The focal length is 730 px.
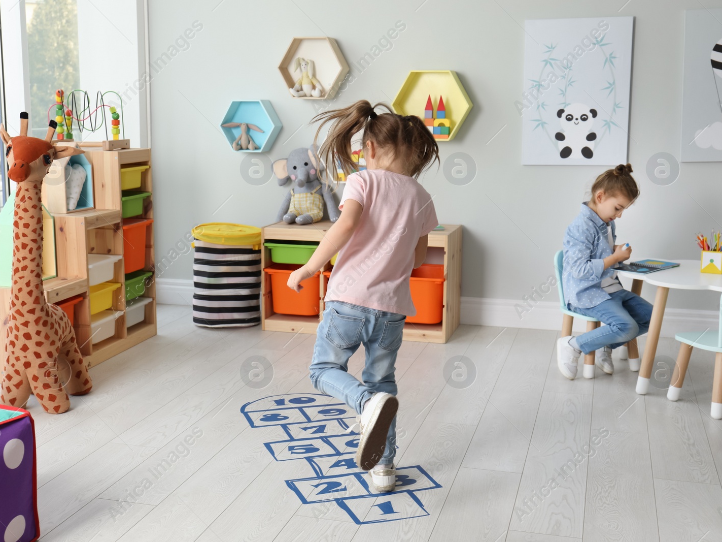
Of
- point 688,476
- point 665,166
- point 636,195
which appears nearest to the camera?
point 688,476

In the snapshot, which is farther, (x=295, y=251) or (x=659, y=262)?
(x=295, y=251)

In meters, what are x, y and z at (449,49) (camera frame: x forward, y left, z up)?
(3.68, -0.45, 1.12)

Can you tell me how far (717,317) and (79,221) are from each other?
2.99m

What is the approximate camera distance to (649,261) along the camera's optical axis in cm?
307

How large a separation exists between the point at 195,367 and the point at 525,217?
71.5 inches

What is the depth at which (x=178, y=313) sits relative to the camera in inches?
162

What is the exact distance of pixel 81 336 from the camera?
3065 millimetres

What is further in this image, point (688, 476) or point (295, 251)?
point (295, 251)

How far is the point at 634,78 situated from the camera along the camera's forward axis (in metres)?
3.49

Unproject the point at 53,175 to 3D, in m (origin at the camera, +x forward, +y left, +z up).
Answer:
(3.05, 1.29, 0.40)

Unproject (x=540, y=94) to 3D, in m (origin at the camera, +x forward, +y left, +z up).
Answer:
(3.59, -0.89, 0.87)

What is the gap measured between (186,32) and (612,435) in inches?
121

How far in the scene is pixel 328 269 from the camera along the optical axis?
143 inches

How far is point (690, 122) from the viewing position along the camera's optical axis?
3.44m

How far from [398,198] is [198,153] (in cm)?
255

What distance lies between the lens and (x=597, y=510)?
1899mm

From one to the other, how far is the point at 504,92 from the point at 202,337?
6.40 ft

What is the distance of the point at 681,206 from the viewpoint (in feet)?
11.6

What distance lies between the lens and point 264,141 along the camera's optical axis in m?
3.95

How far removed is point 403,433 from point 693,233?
1.99m

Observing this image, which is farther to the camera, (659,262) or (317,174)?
(317,174)

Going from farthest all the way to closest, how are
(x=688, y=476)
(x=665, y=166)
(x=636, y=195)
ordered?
(x=665, y=166), (x=636, y=195), (x=688, y=476)
